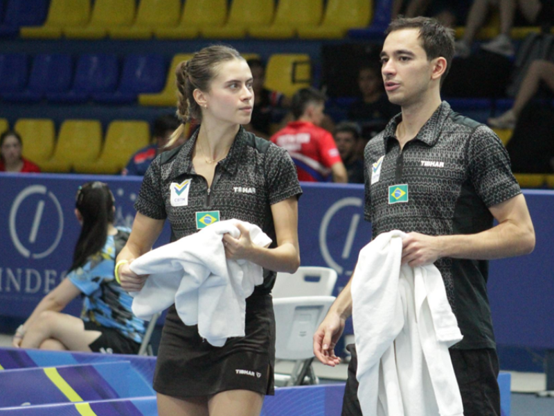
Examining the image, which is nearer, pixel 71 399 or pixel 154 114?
pixel 71 399

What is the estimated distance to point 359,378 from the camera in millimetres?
5201

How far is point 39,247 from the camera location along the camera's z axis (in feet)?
45.5

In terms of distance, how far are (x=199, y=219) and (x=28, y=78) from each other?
16.7 m

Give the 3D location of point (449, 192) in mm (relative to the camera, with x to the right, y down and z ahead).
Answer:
(459, -42, 5217)

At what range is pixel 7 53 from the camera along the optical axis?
22587 mm

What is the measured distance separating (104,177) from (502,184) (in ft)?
27.6

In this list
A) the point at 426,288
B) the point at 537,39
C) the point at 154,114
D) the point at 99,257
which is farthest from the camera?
the point at 154,114

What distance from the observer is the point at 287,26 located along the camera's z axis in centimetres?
1977

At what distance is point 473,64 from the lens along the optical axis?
670 inches

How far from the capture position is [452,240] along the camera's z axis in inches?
197

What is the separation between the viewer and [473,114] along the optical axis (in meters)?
17.5

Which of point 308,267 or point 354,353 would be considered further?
point 308,267

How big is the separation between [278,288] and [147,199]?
4.61 metres

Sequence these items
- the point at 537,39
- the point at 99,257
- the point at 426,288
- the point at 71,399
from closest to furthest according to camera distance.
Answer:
the point at 426,288, the point at 71,399, the point at 99,257, the point at 537,39

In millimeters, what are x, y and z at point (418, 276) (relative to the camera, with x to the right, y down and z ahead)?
(368, 177, 5090)

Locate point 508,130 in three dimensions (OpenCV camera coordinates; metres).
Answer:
(1.96, -0.65, 16.59)

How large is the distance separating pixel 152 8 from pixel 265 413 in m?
13.6

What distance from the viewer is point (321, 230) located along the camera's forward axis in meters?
12.3

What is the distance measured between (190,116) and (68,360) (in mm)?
3516

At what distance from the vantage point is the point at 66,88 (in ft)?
71.5

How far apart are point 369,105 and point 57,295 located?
281 inches

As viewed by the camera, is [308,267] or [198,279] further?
[308,267]
